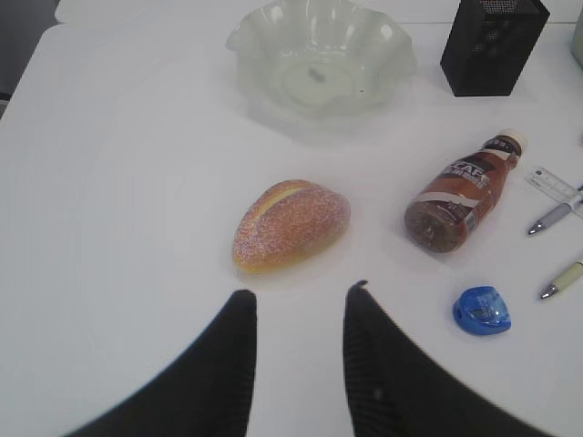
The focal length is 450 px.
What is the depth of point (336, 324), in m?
0.369
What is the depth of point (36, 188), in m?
0.446
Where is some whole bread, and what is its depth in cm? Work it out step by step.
Pixel: (290, 225)
Edges: (232, 251), (342, 196)
Size in pixels = sqrt((342 - 232)**2 + (251 - 196)**2) = 123 px
Real size ~ 10.6 cm
Distance from the camera = focal length * real size / size in pixels = 450 * 10.6 / 123 = 38.8 cm
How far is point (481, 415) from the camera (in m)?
0.066
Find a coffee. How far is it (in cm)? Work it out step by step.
Pixel: (465, 193)
Edges: (446, 168), (489, 211)
Size in pixels = sqrt((489 - 446)**2 + (211 - 168)**2) = 61 px
Real size ~ 5.4 cm
Distance from the camera = focal length * real size / size in pixels = 450 * 5.4 / 61 = 39.8 cm
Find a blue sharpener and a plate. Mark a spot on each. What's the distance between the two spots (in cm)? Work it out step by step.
Blue sharpener: pixel (482, 309), depth ~ 36.4 cm
Plate: pixel (321, 55), depth ~ 59.0 cm
Difference across the image ~ 30.3 cm
Depth difference = 59.0 - 36.4 = 22.6 cm
Straight-line distance = sqrt(difference across the image**2 + depth difference**2) = sqrt(30.3**2 + 22.6**2) = 37.8 cm
